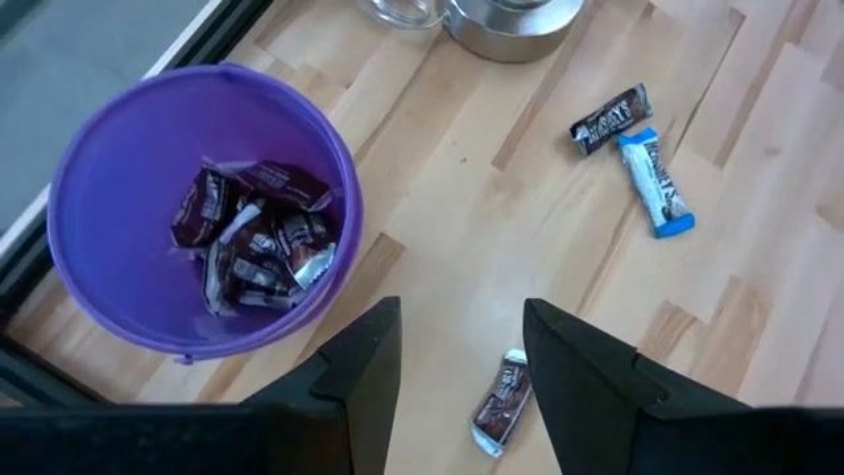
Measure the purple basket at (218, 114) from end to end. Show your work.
Real size: about 14.5 cm
Opposite edges: (67, 287), (340, 141)
Size in pixels = sqrt((340 - 67)^2 + (287 - 141)^2) = 310 px
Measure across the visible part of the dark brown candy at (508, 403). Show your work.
Real size: about 2.7 cm
Opposite edges: (488, 393), (522, 410)
Size in pixels = sqrt((522 - 488)^2 + (410 - 393)^2) = 38 px
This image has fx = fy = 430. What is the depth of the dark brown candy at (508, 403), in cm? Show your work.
Depth = focal length * real size / size in pixels = 430 * 2.7 / 38 = 30.6 cm
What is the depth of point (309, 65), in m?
0.350
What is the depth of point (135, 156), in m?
0.238
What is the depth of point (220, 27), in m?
0.333
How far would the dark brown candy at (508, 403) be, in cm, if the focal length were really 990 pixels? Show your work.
Depth = focal length * real size / size in pixels = 990 * 2.7 / 38 = 70.3 cm
